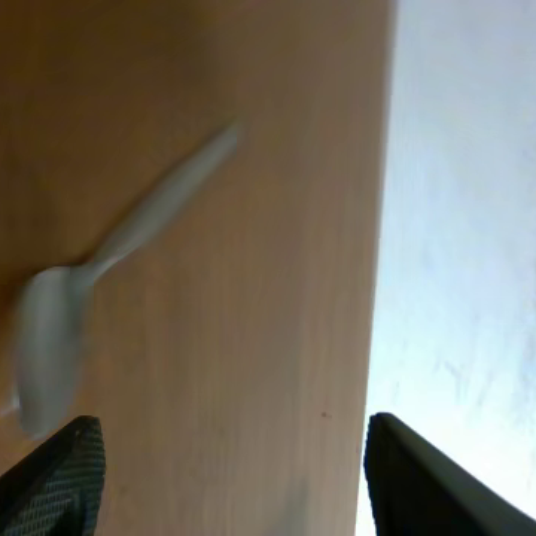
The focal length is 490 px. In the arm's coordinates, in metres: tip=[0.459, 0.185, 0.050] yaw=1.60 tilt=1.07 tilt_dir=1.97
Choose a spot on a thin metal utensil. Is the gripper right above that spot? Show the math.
Thin metal utensil: at (55, 295)
Going straight down, the gripper lands at: (42, 383)
Gap right in the picture ≈ 0.005 m
Gap up in the picture ≈ 0.022 m
Picture right, in the arm's axes = (cos(yaw), sin(yaw)) = (cos(1.60), sin(1.60)) = (-0.029, 1.000)
Picture up, in the arm's axes = (-sin(yaw), cos(yaw)) = (-1.000, -0.029)
Move = gap right · picture right + gap up · picture up = 0.005 · (-0.029, 1.000) + 0.022 · (-1.000, -0.029) = (-0.022, 0.004) m
Goal = tip + move = (0.459, 0.185) + (-0.022, 0.004) = (0.437, 0.189) m
Distance to move = √((-0.022)² + 0.004²) = 0.022 m
Lined up (within 0.02 m)? 0.022 ≥ 0.02, so no
